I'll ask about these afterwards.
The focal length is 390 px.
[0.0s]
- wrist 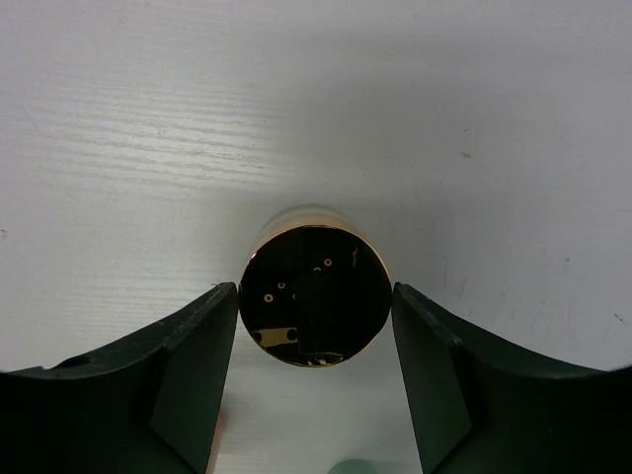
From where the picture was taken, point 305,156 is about 172 mm away.
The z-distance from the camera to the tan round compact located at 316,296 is 138 mm.
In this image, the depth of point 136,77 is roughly 160 mm.
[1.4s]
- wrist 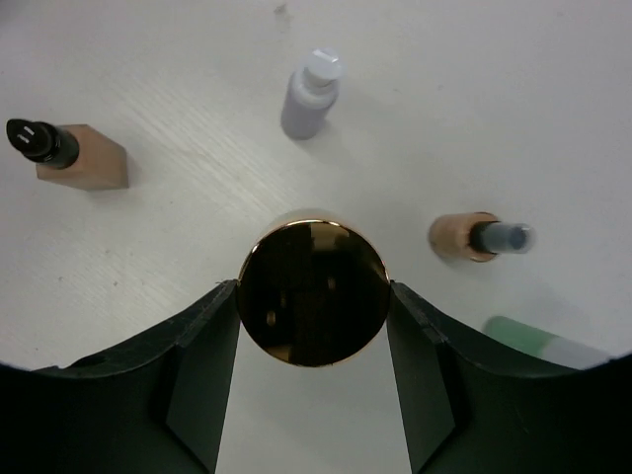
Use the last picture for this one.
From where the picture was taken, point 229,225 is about 300 mm away.
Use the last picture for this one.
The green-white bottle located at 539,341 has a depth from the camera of 265 mm.
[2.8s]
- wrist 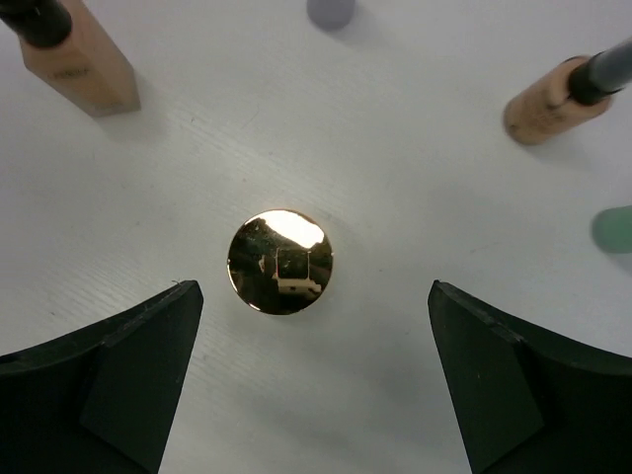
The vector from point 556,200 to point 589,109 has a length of 70 mm.
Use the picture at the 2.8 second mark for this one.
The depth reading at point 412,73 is 260 mm.
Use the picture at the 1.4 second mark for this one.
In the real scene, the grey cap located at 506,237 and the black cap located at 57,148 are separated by 258 mm, point to point.
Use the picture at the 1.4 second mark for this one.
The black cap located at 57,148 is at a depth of 203 mm.
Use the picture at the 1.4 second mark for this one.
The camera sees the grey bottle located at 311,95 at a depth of 219 mm.
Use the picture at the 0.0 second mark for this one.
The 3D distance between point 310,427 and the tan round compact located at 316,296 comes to 103 mm.
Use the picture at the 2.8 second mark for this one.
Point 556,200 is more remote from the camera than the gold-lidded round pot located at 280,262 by 59 mm.
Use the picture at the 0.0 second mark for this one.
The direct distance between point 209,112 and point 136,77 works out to 33 mm.
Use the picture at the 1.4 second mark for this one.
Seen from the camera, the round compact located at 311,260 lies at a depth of 135 mm.
